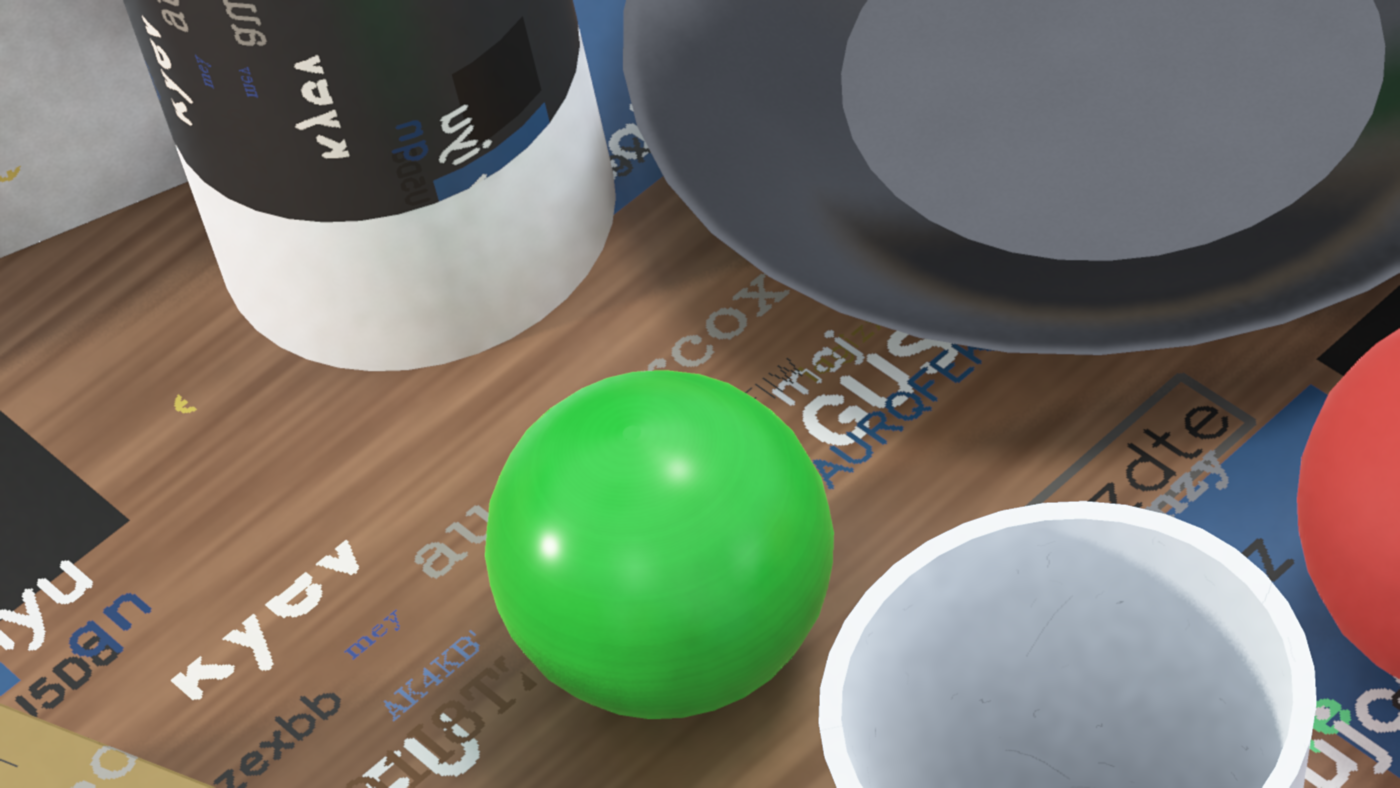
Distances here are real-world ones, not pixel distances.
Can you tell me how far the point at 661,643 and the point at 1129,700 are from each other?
0.080 metres

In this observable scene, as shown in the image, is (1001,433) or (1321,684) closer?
(1321,684)

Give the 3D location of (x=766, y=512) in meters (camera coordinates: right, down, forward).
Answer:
(0.010, 0.019, 0.591)

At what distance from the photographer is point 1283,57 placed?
698 millimetres

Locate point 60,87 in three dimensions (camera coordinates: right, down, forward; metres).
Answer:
(-0.118, -0.057, 0.695)

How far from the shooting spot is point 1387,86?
2.257 feet

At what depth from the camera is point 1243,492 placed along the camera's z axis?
2.093ft

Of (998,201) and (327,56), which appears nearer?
(327,56)

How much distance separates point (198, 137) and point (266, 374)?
0.054 meters

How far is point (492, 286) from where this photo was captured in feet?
2.212

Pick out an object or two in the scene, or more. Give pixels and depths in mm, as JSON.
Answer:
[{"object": "ball", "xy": [659, 544], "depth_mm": 584}]

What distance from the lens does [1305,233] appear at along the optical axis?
66.2 cm

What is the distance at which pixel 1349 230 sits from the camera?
25.81 inches

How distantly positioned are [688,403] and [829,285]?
0.064 meters

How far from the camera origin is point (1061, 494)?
0.643 m

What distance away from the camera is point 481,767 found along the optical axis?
62.4 cm

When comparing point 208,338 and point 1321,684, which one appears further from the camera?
point 208,338
